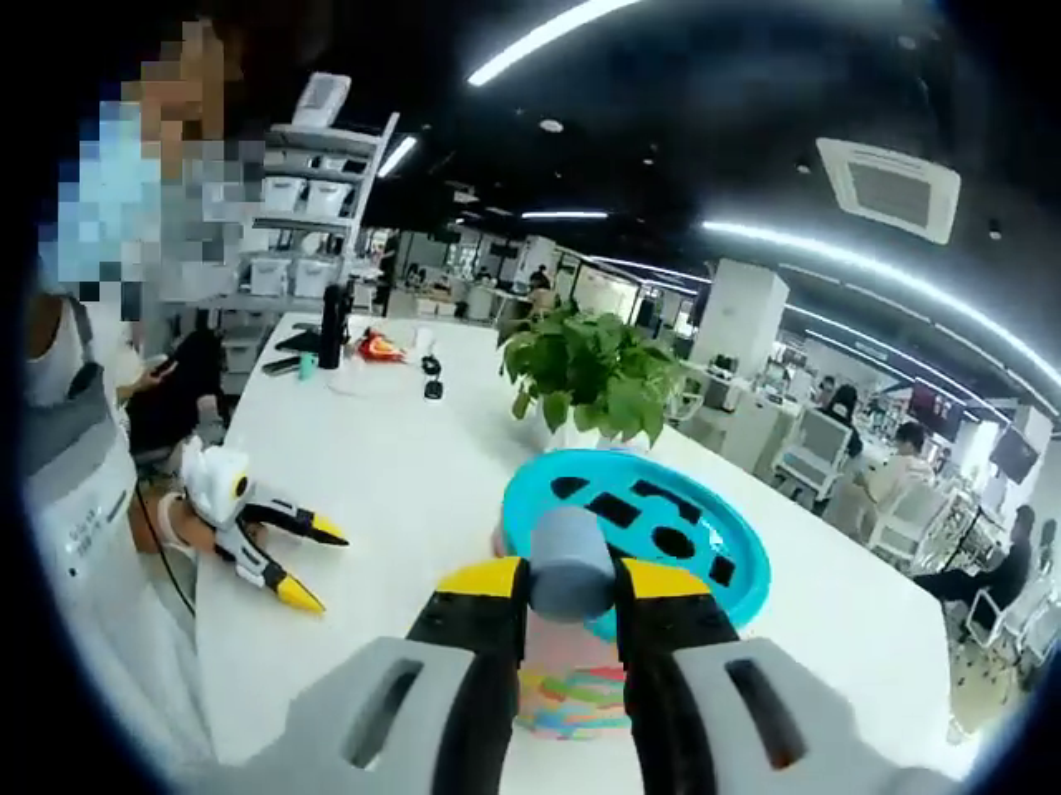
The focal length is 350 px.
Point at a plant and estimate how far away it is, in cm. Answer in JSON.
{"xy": [587, 365], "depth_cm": 59.9}
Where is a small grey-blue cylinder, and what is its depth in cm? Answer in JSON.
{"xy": [572, 570], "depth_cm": 9.8}
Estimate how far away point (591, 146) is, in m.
2.835
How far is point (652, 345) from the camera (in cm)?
62.3
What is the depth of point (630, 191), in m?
3.689
